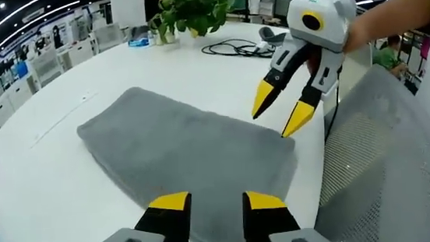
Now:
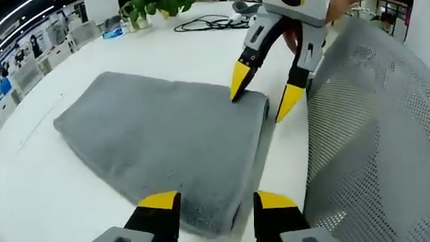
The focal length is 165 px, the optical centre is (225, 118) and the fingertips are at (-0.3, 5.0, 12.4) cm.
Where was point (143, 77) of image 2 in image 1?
[172, 100]
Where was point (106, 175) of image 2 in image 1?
[127, 187]
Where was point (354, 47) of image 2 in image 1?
[373, 93]
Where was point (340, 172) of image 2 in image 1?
[347, 205]
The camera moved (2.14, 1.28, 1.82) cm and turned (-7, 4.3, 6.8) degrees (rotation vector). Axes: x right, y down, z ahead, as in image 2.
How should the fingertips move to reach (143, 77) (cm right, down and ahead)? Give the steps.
Match in image 1: (172, 100)
Lens distortion: too large to triangulate
Depth ≈ 27.8 cm
Right of the camera ≈ -15.3 cm
Down from the camera ≈ -7.7 cm
From the fingertips = (right, down, depth) − fingertips = (-15.3, -7.7, 27.8) − (-0.3, 5.0, 12.4) = (-15.0, -12.7, 15.4) cm
Between the fingers? no
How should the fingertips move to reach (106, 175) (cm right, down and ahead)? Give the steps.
Match in image 1: (127, 187)
Lens distortion: too large to triangulate
Depth ≈ 14.9 cm
Right of the camera ≈ -14.0 cm
Down from the camera ≈ 6.8 cm
From the fingertips = (right, down, depth) − fingertips = (-14.0, 6.8, 14.9) − (-0.3, 5.0, 12.4) = (-13.7, 1.8, 2.5) cm
Between the fingers? no
